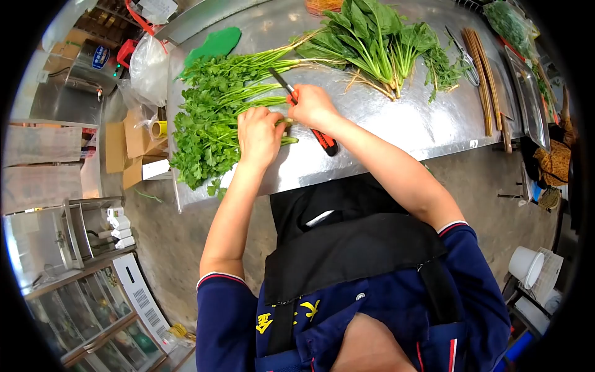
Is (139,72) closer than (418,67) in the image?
No

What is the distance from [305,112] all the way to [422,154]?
0.898ft

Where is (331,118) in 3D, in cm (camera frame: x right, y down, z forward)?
(6.0, -10.5, 27.7)

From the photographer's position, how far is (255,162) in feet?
1.061

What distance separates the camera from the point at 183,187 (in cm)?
47.0

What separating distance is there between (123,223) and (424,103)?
244.6cm

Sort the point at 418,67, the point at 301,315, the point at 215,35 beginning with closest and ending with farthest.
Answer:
the point at 301,315
the point at 418,67
the point at 215,35

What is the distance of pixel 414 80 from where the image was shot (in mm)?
339

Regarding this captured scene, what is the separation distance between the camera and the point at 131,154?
39.57 inches

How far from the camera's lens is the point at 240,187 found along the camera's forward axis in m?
0.320

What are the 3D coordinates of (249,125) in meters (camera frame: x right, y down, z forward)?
(-0.077, -0.109, 0.324)

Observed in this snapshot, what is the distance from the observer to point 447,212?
192mm

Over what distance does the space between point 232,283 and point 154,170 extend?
1138mm

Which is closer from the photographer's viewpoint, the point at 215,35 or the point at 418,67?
the point at 418,67

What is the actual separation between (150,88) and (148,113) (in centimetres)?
75.0

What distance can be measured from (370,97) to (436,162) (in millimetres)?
942

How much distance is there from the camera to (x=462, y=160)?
2.953ft

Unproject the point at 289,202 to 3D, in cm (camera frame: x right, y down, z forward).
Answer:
(-0.7, 4.0, 49.4)

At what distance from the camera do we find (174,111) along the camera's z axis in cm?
46.9

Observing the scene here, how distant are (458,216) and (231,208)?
355mm

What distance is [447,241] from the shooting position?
0.168 meters

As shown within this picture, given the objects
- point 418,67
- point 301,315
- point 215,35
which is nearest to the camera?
point 301,315
